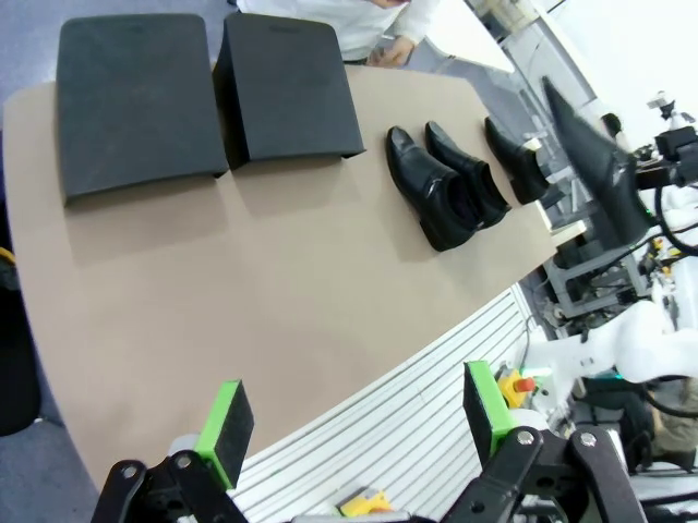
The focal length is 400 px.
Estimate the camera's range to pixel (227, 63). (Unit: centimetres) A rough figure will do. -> about 51 cm
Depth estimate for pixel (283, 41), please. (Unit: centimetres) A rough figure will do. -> about 55 cm
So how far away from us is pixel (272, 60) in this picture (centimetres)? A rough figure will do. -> about 54 cm
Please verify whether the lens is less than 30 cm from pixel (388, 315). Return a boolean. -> false
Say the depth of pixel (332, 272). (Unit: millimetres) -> about 603 mm
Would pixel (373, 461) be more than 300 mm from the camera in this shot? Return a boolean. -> true
